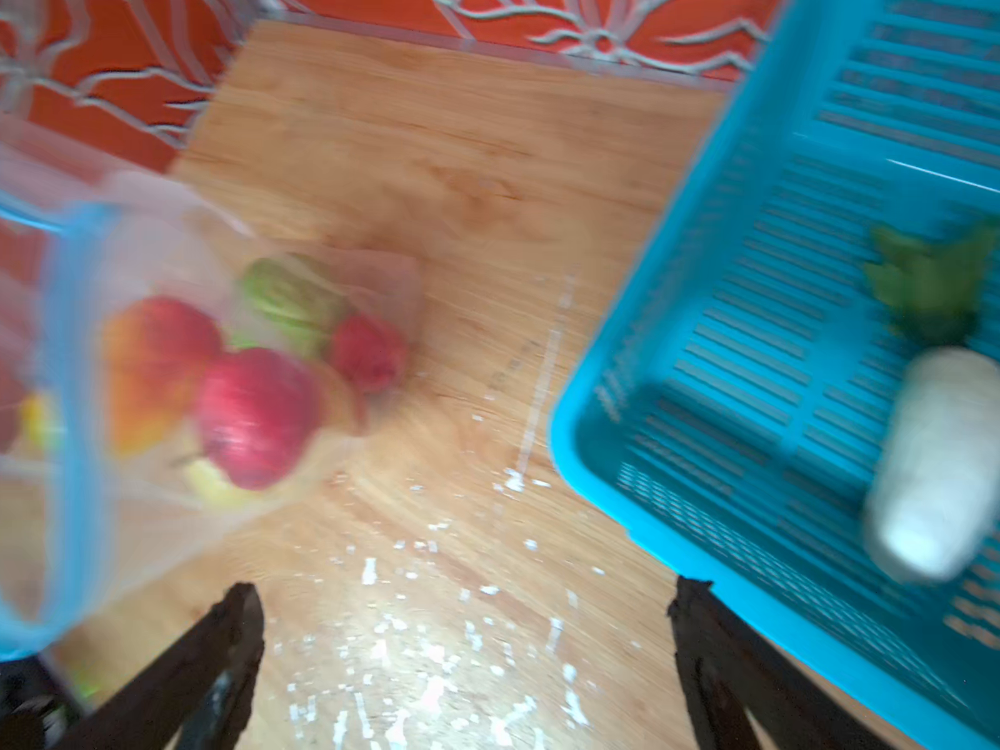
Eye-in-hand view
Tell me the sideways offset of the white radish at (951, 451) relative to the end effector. 0.265 m to the right
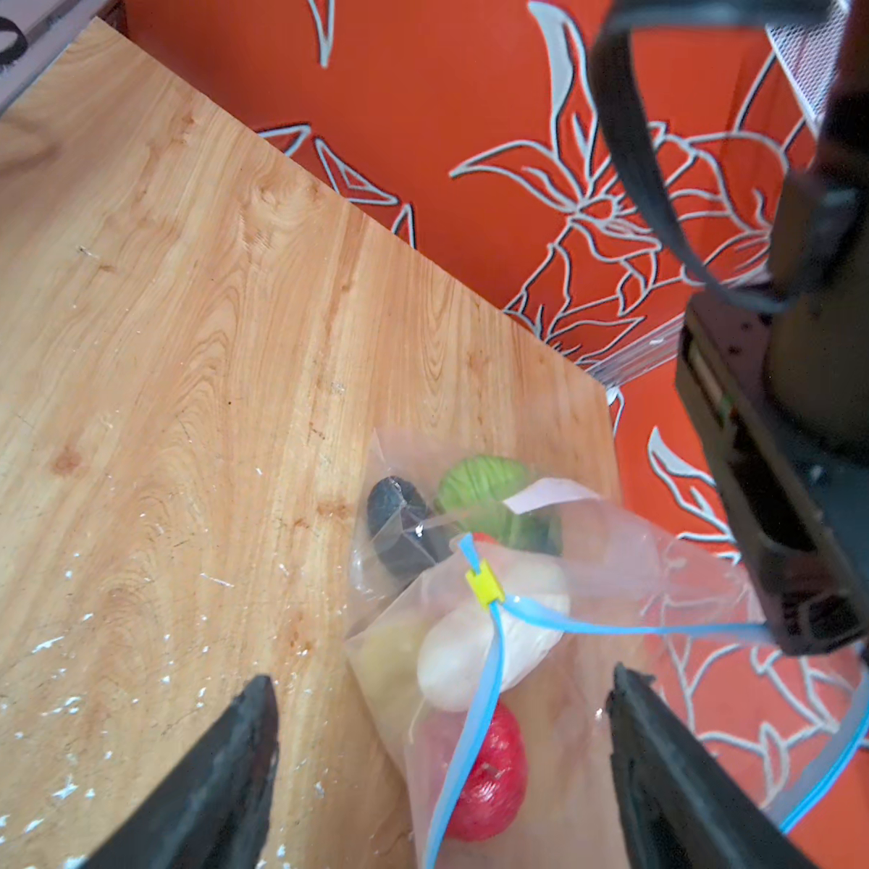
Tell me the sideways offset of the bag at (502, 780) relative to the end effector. 0.031 m to the right
